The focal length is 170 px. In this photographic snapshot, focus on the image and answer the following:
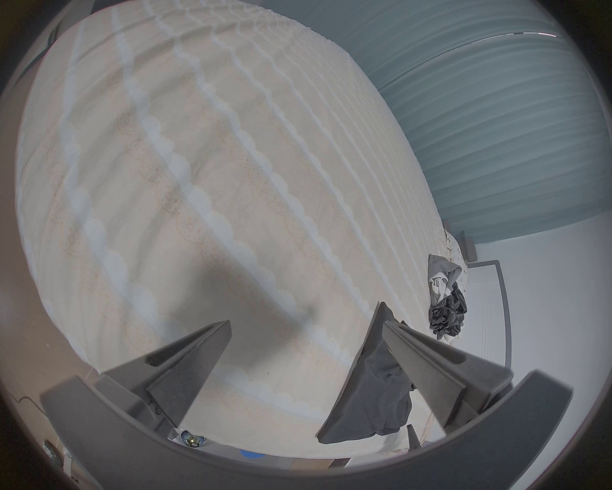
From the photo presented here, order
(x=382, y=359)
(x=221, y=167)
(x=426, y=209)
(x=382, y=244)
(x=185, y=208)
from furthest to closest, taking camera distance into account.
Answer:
(x=426, y=209) > (x=382, y=244) > (x=382, y=359) > (x=221, y=167) > (x=185, y=208)

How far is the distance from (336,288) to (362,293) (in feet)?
0.19

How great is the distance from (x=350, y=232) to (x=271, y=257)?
13.0 centimetres

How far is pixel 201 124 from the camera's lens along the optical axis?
117mm

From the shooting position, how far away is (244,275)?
127 millimetres

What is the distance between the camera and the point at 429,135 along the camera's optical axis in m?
0.96

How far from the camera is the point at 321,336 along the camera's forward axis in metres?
0.17

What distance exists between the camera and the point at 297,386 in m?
0.13

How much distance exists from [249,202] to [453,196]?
1745mm

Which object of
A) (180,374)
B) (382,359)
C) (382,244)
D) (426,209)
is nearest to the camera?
(180,374)

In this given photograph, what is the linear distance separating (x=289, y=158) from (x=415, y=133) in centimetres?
146.8

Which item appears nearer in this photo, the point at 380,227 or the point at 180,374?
the point at 180,374

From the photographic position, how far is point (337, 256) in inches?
7.99

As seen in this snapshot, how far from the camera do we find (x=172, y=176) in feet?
0.33

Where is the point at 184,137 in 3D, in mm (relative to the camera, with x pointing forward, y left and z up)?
(107, 103, 92)

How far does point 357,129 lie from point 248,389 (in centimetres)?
47.7

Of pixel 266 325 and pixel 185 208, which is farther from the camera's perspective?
pixel 266 325

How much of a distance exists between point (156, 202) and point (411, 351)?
0.18 meters

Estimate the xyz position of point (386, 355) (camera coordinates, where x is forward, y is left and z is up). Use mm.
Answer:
(210, -126, -170)

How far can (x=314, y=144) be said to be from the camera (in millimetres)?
215

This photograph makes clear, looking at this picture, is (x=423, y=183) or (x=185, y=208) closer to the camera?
(x=185, y=208)

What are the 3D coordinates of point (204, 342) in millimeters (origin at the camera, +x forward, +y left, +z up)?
(64, 48, -46)

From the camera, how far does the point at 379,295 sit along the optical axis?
10.02 inches
